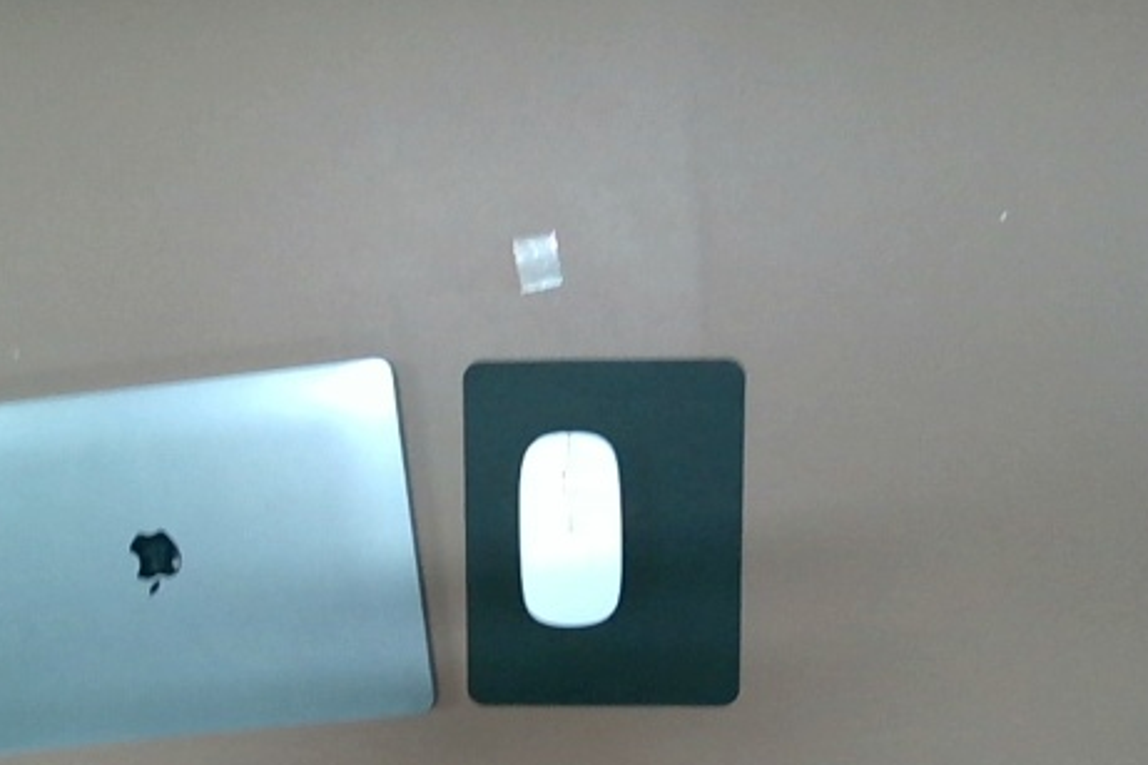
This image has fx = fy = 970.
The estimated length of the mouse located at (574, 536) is 4.6 inches.
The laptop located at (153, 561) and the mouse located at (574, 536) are 9.9 inches apart.
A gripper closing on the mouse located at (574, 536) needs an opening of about 2.4 inches.
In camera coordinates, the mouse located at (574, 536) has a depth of 22.2 inches.
